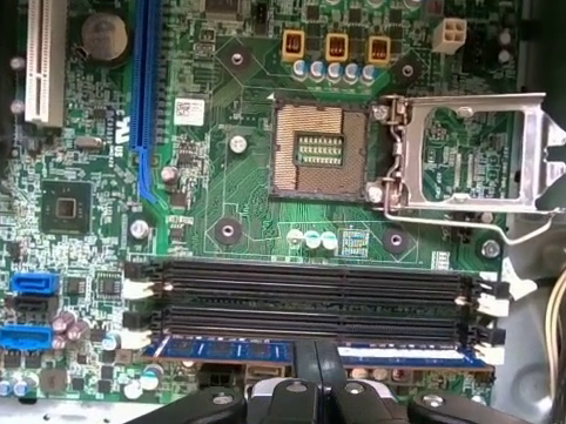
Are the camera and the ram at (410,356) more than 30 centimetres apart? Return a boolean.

False

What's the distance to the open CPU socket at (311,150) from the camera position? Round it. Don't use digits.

Twenty centimetres.

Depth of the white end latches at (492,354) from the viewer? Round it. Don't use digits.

Nineteen centimetres.

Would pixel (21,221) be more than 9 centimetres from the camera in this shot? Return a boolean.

True

